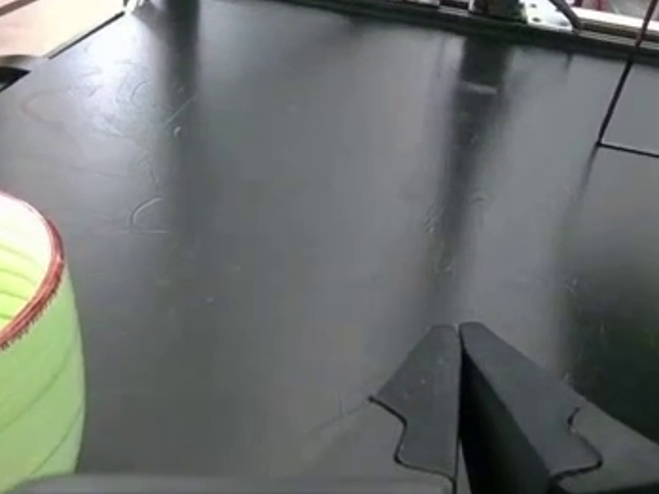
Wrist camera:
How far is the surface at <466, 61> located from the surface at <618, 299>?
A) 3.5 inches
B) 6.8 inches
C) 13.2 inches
C
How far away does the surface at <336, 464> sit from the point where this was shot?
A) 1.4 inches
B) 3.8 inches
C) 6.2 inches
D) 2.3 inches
D
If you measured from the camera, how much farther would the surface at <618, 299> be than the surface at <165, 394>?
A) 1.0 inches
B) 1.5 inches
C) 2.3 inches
C
